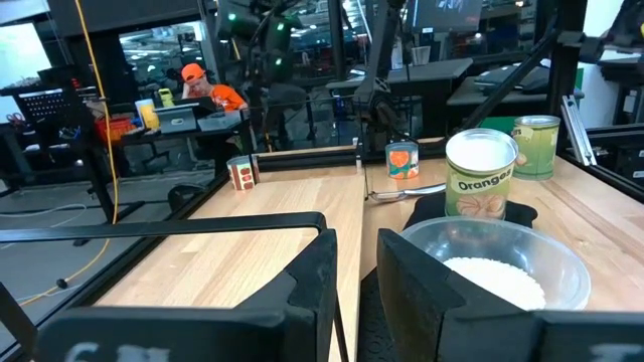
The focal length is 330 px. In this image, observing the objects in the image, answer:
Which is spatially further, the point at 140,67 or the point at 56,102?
the point at 140,67

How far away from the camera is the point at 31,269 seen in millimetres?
2380

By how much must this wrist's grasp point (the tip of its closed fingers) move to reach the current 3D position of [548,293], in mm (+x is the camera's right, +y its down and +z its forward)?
(183, 75, 168)

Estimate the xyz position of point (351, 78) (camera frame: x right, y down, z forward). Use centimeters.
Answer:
(10.3, -40.8, 125.7)

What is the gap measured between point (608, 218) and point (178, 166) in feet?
13.91

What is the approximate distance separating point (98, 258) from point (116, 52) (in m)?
2.67

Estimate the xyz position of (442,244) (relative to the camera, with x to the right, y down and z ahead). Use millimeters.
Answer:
(128, 66, 354)

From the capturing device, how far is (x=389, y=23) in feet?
2.21

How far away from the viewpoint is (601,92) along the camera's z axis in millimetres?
3040

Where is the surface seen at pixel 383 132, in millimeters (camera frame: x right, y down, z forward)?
(131, -116, 726)

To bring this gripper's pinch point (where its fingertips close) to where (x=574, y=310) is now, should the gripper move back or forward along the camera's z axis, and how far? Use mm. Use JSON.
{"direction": "forward", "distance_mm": 119}

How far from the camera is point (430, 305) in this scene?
0.207 ft

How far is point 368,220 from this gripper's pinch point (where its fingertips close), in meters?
0.40

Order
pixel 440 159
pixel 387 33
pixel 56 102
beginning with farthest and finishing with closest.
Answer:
pixel 56 102 > pixel 440 159 > pixel 387 33

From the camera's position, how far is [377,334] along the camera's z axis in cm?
28.2

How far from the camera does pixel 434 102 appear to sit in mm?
1013

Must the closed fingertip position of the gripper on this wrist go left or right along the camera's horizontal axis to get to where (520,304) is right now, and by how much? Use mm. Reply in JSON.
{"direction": "right", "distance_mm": 157}

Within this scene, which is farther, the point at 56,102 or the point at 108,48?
the point at 108,48

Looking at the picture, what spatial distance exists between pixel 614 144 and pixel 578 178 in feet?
0.70

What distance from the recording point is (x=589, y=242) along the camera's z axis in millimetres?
384

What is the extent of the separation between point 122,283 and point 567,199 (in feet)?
2.13

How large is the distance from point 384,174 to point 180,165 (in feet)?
12.60

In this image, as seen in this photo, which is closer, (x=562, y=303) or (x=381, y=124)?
(x=562, y=303)

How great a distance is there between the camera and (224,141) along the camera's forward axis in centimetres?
231.3

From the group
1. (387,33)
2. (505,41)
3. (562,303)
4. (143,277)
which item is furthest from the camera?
(505,41)

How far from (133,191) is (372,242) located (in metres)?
4.06

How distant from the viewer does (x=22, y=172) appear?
4.03m
